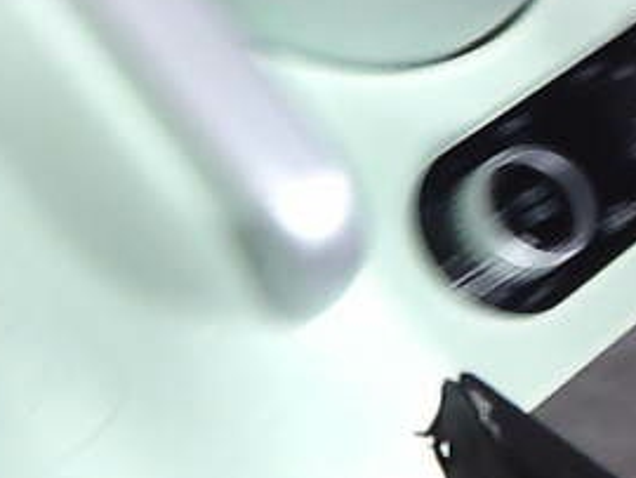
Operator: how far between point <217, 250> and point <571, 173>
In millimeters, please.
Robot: 111 millimetres
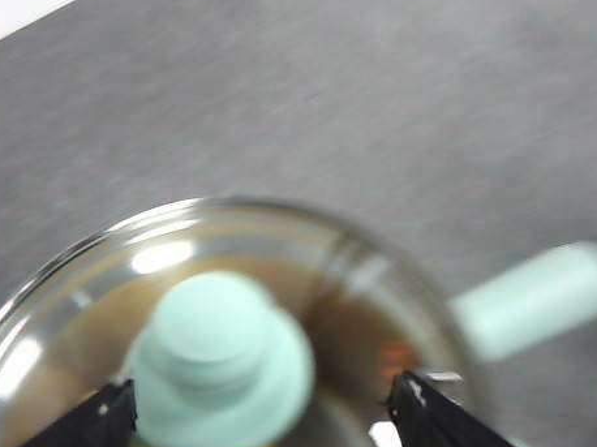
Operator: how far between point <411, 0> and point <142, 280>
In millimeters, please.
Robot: 496 millimetres
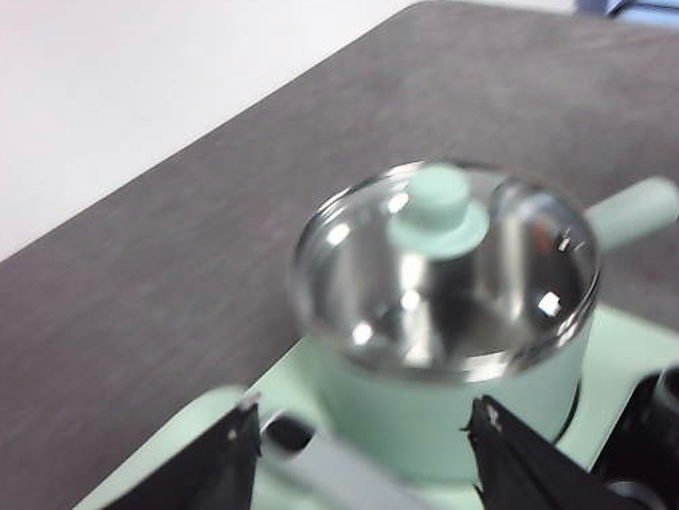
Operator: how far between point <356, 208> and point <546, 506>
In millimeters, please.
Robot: 268 millimetres
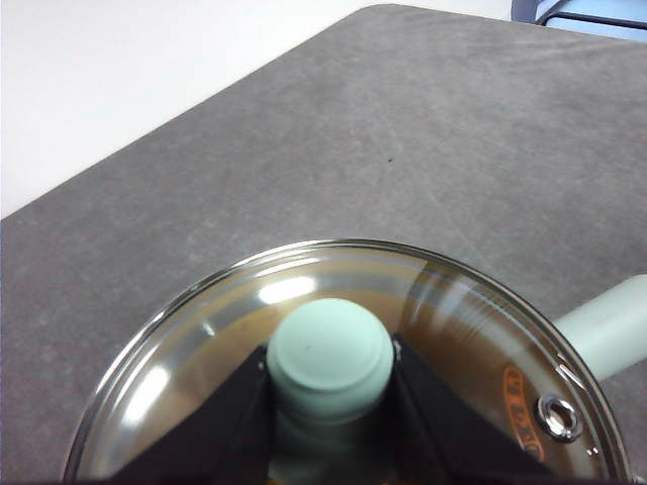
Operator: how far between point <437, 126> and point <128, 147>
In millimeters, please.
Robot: 363 millimetres
